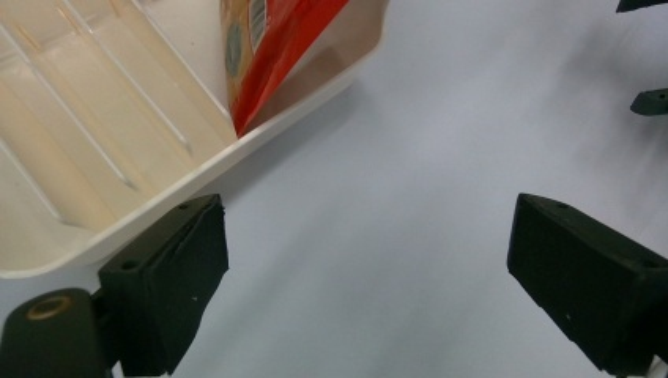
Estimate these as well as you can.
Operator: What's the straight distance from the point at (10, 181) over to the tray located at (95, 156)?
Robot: approx. 40 mm
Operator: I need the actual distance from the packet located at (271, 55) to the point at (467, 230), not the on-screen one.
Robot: approx. 175 mm
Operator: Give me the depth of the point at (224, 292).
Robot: approx. 195 mm
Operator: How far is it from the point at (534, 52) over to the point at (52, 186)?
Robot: approx. 365 mm
